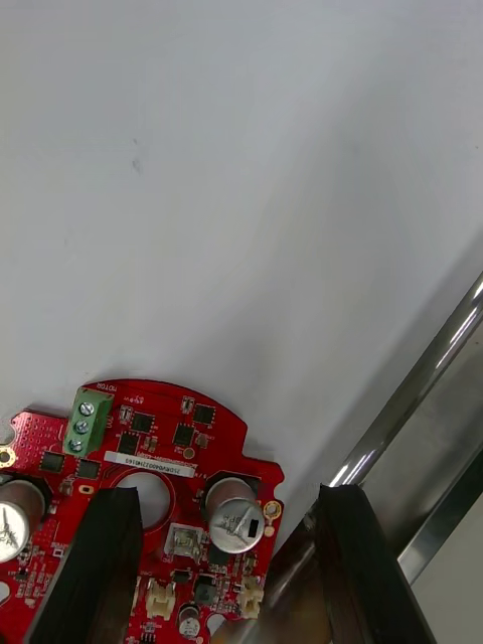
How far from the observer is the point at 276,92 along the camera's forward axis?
121mm

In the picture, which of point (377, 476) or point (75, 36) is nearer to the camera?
point (75, 36)

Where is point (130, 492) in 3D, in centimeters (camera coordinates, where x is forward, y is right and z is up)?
(10.0, -2.6, -4.6)

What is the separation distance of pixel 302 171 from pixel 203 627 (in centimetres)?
14.8

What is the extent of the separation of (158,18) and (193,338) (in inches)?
3.73

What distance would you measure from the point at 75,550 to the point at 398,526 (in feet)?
0.320

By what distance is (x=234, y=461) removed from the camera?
0.127 m

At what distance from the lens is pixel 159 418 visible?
123 mm

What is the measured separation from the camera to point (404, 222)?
132 mm

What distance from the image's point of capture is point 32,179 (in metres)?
0.113

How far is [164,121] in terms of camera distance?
117mm

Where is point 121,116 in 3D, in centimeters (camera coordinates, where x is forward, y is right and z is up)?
(11.5, -3.2, 5.7)

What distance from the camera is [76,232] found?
0.381 ft

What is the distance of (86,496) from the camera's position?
11.8 cm

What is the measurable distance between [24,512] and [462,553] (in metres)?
0.156

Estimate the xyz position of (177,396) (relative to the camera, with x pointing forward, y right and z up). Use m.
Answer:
(0.124, -0.017, -0.027)

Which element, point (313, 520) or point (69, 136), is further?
point (313, 520)

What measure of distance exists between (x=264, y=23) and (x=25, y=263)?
10.1cm

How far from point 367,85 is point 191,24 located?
0.057 metres

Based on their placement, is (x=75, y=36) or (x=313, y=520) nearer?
(x=75, y=36)

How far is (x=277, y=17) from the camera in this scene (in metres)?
0.119
